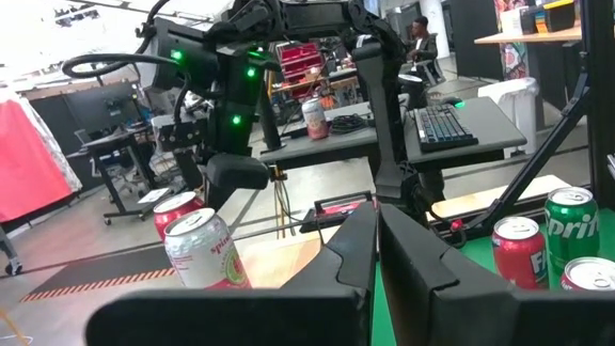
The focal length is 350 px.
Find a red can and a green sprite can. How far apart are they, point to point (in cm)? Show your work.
Red can: pixel (518, 239), depth ≈ 43.5 cm
Green sprite can: pixel (570, 203), depth ≈ 47.8 cm
Gap across the image ≈ 10.3 cm
Depth gap = 47.8 - 43.5 = 4.3 cm
Distance = √(gap across the image² + depth gap²) = √(10.3² + 4.3²) = 11.2 cm
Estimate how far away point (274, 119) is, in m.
1.127
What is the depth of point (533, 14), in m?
2.471
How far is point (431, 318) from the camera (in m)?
0.059
